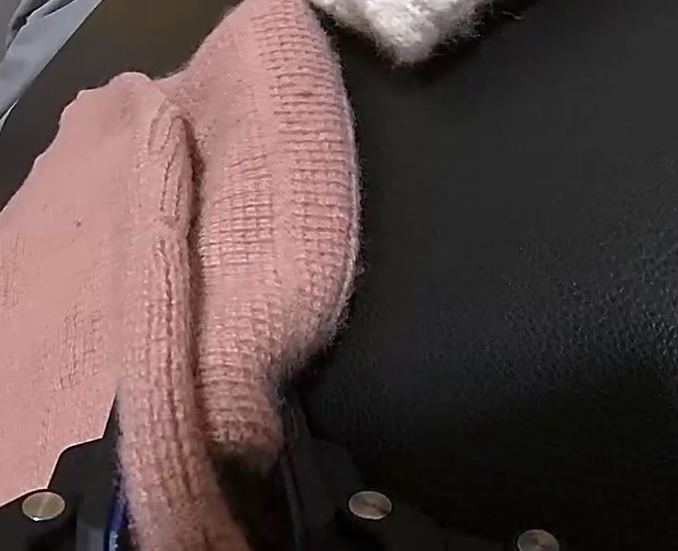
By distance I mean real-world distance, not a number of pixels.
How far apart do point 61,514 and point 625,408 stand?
0.327 ft

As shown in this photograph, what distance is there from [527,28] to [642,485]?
116 millimetres

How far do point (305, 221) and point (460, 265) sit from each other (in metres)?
0.037

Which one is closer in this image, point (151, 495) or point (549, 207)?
point (151, 495)

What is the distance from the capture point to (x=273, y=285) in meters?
0.118

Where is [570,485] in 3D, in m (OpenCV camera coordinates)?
(0.047, 0.039, 0.096)

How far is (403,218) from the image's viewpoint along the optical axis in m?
0.142

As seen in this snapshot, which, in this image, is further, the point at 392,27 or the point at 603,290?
the point at 392,27

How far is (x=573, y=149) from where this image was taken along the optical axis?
0.385 ft

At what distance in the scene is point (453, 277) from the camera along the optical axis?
12.8 centimetres

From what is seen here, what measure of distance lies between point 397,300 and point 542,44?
0.078 meters

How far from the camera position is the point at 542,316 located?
11.2 cm

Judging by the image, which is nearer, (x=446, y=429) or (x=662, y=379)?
(x=662, y=379)

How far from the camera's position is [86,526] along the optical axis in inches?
2.81

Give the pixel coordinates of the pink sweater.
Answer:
(22,341)

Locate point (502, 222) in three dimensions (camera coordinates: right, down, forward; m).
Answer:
(0.038, -0.012, 0.124)

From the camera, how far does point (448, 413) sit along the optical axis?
4.61 inches

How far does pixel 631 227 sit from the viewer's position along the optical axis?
0.104 m
